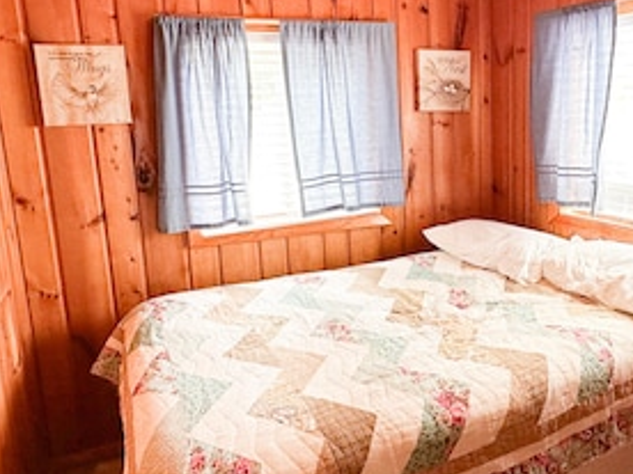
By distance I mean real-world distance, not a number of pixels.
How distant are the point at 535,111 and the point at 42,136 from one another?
2.21m

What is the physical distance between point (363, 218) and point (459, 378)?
148 centimetres

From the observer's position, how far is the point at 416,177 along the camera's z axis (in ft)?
10.4

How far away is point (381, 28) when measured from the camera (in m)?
2.89

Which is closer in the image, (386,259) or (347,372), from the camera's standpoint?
(347,372)

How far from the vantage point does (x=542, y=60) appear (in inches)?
106

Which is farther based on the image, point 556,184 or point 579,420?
point 556,184

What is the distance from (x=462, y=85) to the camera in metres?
3.14

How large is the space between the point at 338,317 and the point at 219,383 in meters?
0.61

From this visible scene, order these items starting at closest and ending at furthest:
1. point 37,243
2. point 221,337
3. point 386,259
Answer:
point 221,337 < point 37,243 < point 386,259

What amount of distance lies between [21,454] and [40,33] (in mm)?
1605

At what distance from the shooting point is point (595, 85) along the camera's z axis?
2.44 m

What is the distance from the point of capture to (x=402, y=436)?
4.99 ft

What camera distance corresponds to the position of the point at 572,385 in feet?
5.51

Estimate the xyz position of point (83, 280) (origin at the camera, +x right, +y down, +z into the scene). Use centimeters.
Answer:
(-97, 18, 274)

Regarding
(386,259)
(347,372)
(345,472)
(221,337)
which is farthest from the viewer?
(386,259)

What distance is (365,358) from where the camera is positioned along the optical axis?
1.90 m

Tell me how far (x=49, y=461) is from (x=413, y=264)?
1796mm

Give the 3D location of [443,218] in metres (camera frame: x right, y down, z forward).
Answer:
(0.75, -0.11, 3.29)

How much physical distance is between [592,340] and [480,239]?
3.51ft

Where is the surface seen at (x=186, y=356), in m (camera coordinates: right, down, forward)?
(-0.39, 0.38, 2.01)

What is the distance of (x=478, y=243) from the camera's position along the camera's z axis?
2.81 meters

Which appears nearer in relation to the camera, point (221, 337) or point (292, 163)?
point (221, 337)
